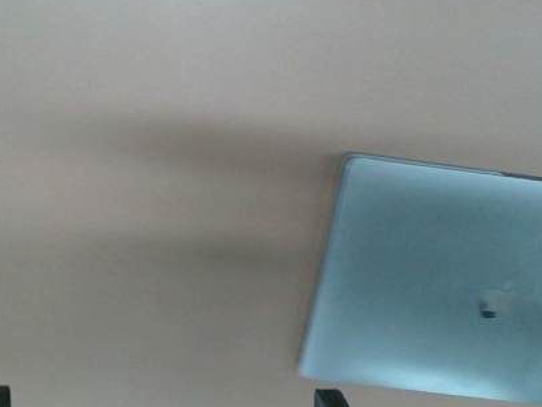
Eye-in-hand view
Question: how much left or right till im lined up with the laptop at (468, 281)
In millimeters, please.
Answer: 242 millimeters to the right

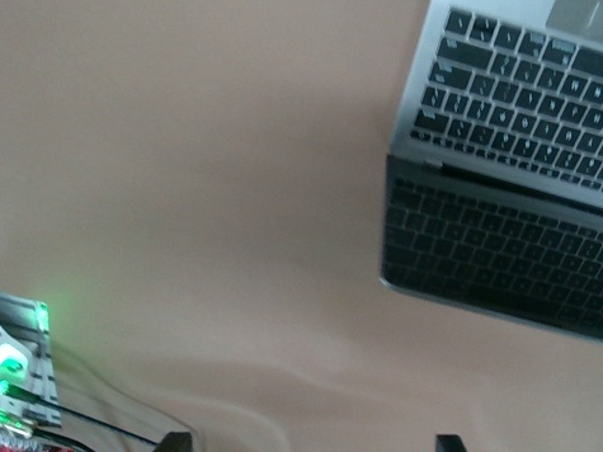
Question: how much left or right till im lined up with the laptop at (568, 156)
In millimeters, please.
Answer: 194 millimeters to the right

